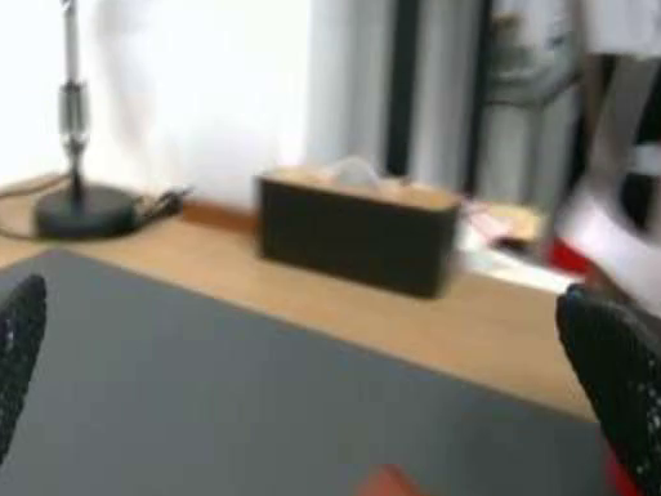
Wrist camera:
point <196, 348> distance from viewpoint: 56.5 cm.
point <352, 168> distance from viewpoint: 74.3 cm.
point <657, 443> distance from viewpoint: 10.4 cm.
